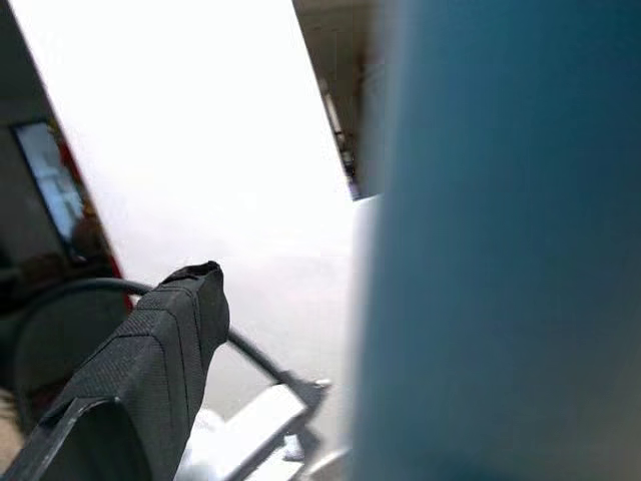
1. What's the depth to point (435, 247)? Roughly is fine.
Looks like 0.08 m.
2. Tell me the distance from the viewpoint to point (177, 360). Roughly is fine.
Around 0.08 m.
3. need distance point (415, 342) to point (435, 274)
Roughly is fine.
Around 0.01 m, point to point.
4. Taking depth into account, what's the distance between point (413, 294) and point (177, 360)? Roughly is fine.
Just about 0.05 m.
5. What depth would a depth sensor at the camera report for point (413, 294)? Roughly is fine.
It's about 0.06 m away.
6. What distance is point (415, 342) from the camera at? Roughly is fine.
0.06 m, roughly.
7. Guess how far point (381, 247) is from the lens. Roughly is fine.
Roughly 0.07 m.
